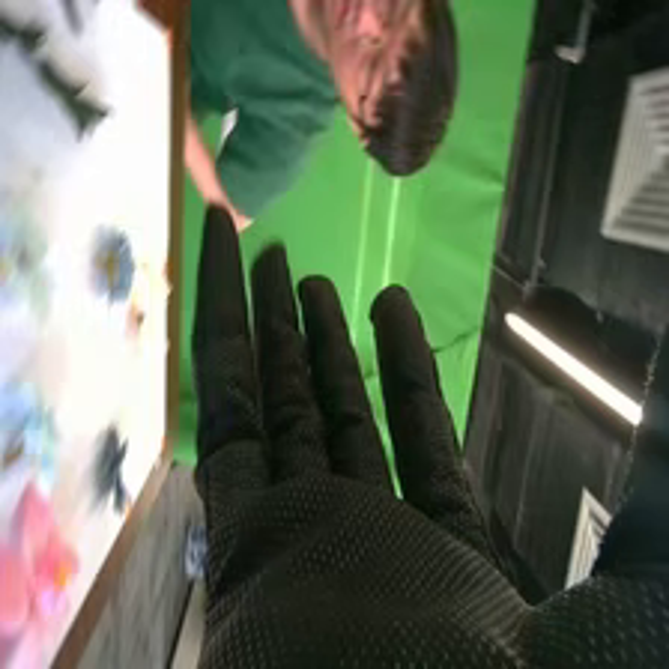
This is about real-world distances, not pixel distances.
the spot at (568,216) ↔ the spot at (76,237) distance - 2.5m
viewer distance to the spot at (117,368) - 0.3m
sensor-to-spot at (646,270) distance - 1.6m
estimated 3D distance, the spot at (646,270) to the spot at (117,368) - 2.2m
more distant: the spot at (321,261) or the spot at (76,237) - The spot at (321,261)
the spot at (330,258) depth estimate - 1.4m
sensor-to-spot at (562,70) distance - 2.2m
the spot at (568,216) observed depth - 2.1m
